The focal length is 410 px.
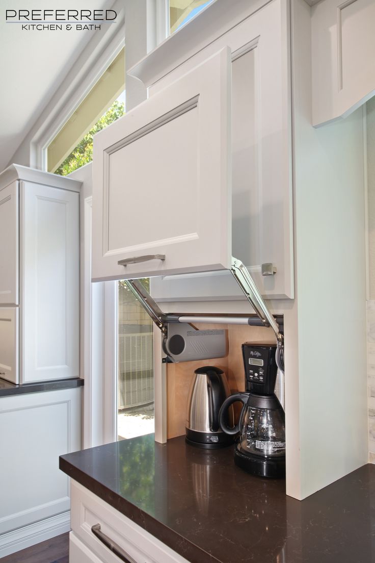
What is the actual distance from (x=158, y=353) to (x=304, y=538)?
2.52 ft

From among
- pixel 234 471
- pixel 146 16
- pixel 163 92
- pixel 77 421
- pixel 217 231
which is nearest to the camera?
pixel 217 231

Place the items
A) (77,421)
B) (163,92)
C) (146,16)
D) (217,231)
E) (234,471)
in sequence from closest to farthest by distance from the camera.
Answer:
1. (217,231)
2. (163,92)
3. (234,471)
4. (146,16)
5. (77,421)

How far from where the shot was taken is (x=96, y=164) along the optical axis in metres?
1.23

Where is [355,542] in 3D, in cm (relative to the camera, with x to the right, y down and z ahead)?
(34, 53, 83)

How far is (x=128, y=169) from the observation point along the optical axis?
1.11 metres

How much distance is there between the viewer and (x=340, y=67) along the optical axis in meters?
0.98

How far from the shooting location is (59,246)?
8.38 ft

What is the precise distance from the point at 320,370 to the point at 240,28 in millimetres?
921

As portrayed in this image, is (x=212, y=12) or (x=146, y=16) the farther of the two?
(x=146, y=16)

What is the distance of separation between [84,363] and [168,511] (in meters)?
1.68

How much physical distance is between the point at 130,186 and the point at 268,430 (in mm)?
784

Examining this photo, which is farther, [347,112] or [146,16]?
[146,16]

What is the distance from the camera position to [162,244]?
0.96 meters

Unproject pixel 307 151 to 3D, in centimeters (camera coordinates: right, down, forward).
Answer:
(30, -33, 102)

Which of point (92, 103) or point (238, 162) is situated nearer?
point (238, 162)

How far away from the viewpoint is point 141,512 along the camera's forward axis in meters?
0.98

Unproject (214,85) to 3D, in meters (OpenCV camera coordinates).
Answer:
(0.06, -0.40, 0.83)

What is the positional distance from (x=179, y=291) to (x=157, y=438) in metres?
0.57

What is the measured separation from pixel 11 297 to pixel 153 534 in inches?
71.9

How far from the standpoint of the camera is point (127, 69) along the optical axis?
225 cm

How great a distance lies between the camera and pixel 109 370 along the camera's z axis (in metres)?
2.48

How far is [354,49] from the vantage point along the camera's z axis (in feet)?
3.12
